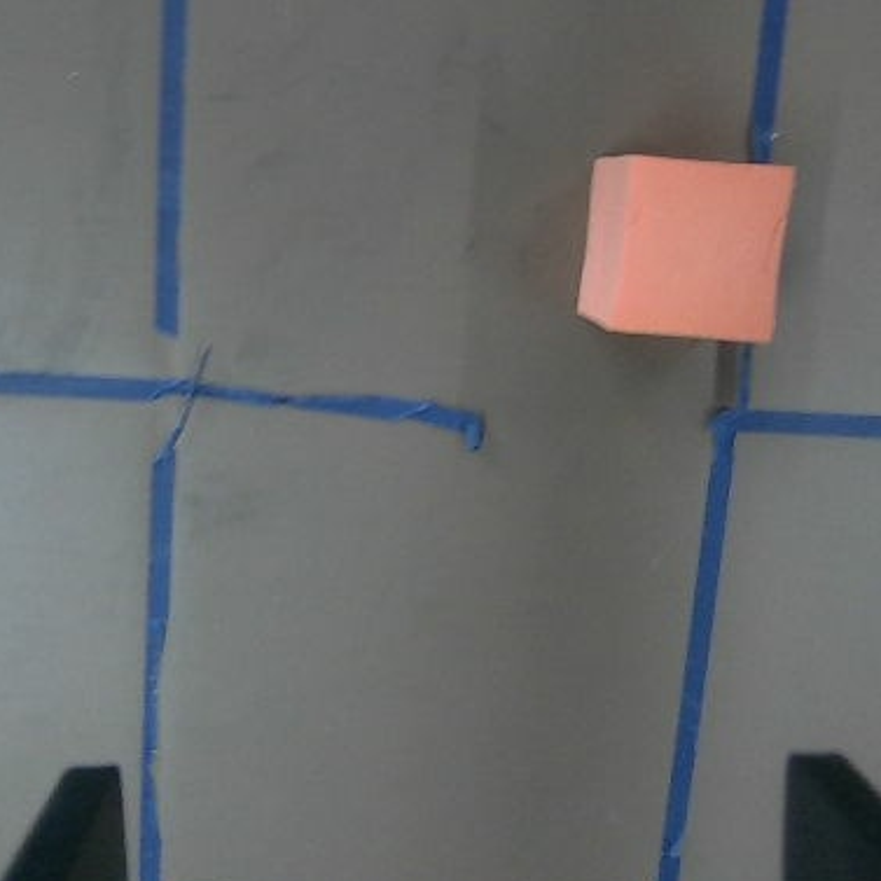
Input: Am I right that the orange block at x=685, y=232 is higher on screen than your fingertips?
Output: Yes
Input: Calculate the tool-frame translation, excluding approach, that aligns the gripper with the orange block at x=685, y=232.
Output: Right: 9.9 centimeters, up: 9.1 centimeters
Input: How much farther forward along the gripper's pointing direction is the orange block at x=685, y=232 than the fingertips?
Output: 23.5 centimeters
